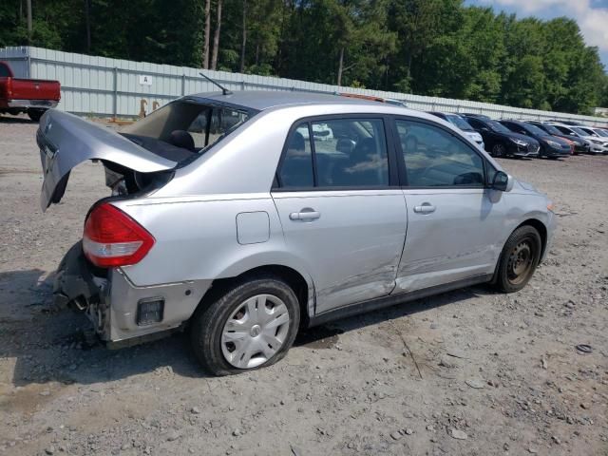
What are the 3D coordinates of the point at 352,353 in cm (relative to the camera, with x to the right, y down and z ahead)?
(35, 90, 388)

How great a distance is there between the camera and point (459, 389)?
3.55m

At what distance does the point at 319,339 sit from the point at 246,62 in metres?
48.1

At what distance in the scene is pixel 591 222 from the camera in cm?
907

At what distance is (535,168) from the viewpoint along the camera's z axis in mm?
18219

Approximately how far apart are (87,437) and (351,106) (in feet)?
8.69

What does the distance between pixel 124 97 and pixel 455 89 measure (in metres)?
50.1

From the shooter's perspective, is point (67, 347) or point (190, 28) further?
point (190, 28)

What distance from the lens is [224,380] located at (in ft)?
11.1

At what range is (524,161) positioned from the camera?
21062 mm

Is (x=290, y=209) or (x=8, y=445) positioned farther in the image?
(x=290, y=209)

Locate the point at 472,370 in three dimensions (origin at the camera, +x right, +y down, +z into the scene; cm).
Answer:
(119, 100, 380)

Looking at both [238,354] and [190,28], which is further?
[190,28]

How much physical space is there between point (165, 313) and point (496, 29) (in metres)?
75.0

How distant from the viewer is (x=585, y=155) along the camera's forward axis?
2747 centimetres

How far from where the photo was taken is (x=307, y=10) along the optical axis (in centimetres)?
5259

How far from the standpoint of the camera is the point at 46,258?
5.09 metres

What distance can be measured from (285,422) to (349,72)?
2180 inches

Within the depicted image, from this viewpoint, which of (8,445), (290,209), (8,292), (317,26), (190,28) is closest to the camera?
(8,445)

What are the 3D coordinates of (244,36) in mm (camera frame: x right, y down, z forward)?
(-4885, -15749, 44469)

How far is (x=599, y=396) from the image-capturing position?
11.8 feet

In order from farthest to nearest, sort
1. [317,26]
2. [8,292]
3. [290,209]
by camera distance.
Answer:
[317,26] → [8,292] → [290,209]

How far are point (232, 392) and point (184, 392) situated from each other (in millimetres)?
283
